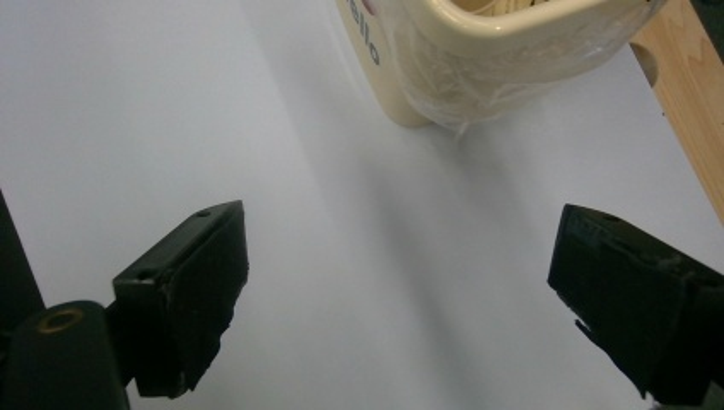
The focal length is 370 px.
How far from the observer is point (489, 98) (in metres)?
0.196

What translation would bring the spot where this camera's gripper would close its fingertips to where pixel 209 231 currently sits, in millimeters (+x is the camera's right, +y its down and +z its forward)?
(-40, -1, -35)

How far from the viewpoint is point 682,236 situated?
302 mm

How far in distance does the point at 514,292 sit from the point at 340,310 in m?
0.134

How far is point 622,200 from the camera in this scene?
301 millimetres

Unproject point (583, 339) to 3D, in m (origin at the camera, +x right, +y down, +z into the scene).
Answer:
(0.171, 0.104, 0.285)

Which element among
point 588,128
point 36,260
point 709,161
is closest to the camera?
point 36,260

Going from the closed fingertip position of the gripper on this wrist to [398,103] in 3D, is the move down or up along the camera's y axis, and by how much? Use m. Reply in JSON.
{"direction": "up", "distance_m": 0.077}

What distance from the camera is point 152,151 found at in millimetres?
274

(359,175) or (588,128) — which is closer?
(359,175)

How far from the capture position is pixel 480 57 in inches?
6.28

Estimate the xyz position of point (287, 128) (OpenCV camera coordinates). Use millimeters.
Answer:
(-56, -58, 284)

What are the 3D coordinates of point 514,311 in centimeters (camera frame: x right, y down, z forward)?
(11.7, 8.2, 28.3)

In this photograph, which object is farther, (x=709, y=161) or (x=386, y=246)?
(x=709, y=161)

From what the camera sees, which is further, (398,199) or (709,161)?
(709,161)

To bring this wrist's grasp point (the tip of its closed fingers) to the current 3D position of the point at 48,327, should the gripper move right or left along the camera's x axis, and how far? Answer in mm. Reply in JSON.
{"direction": "left", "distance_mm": 58}

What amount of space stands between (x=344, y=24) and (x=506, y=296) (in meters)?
0.248

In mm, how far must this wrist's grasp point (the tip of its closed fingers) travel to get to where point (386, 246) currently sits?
170

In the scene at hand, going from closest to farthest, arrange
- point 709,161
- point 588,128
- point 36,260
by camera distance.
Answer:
point 36,260
point 588,128
point 709,161

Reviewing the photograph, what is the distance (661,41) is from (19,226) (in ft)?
1.814

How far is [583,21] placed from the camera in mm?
159

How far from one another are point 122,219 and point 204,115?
3.79 inches

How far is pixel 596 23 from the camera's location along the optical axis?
0.167 meters

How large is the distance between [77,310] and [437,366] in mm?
258

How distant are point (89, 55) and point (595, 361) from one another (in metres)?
0.450

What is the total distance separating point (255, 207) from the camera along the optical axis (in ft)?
0.904

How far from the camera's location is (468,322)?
0.279m
